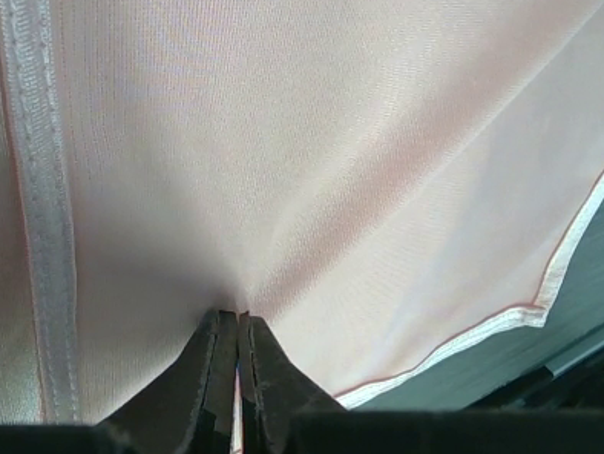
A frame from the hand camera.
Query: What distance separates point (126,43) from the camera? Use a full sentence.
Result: The camera is separated from point (126,43) by 9.2 centimeters.
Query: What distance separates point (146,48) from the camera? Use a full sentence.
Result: The camera is separated from point (146,48) by 9.5 centimeters.
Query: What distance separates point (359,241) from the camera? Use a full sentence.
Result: The camera is separated from point (359,241) by 16.5 centimeters.
